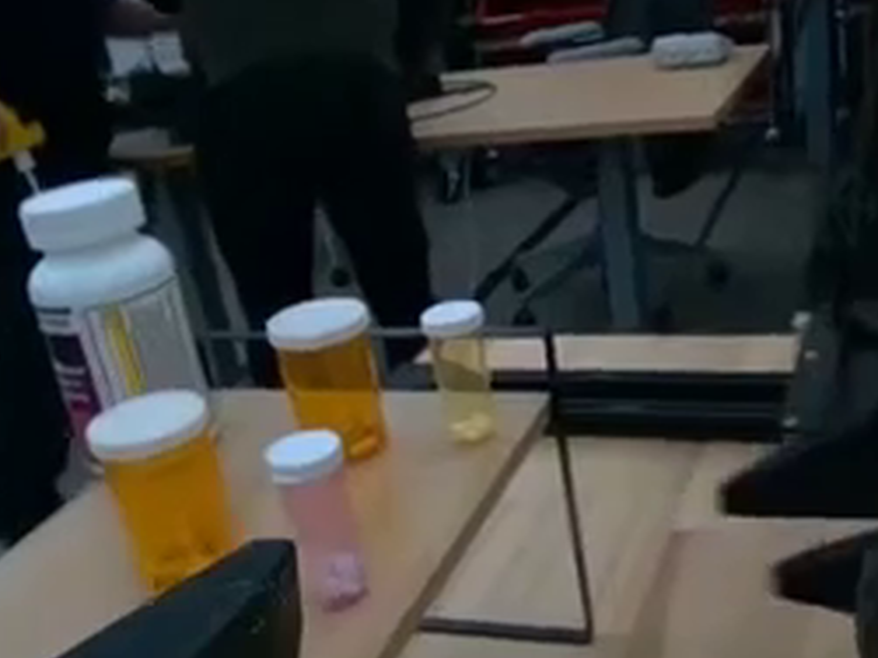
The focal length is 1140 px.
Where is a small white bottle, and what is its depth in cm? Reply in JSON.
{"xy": [106, 278], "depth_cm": 49.9}
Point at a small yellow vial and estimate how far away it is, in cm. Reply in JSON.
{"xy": [152, 442], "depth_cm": 41.5}
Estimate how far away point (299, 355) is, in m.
0.500
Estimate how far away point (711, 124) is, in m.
2.219
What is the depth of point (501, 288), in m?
3.544
